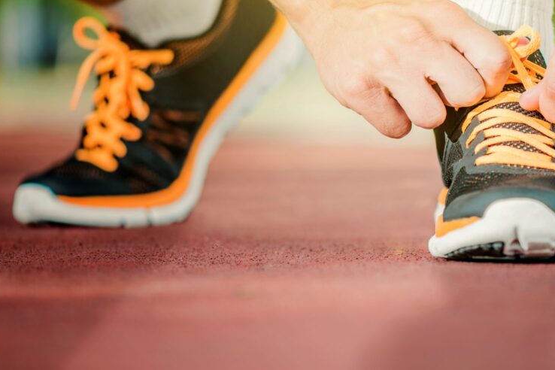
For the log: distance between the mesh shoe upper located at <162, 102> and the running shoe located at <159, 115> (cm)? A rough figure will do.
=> 1 centimeter
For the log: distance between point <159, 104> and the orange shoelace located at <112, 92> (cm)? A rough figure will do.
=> 3 centimeters
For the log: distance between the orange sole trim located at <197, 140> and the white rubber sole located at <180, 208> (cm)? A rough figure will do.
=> 5 centimeters
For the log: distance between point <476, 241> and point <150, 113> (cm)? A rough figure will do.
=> 30 centimeters
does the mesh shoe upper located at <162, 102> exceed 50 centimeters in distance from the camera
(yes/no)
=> yes
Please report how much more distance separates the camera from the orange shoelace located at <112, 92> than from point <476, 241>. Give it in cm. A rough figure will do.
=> 20 centimeters
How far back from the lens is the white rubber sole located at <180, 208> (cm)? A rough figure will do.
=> 76 centimeters
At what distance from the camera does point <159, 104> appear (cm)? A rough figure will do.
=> 77 centimeters
